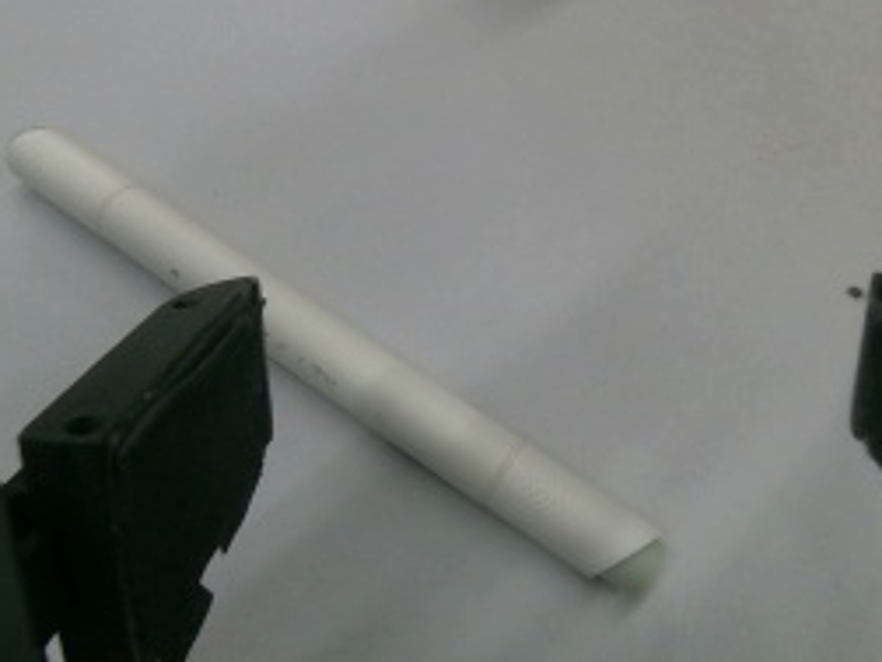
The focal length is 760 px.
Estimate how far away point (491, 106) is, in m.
0.180
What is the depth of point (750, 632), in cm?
12.5
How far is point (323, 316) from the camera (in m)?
0.137
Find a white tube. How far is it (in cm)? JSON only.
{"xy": [456, 439], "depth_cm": 12.7}
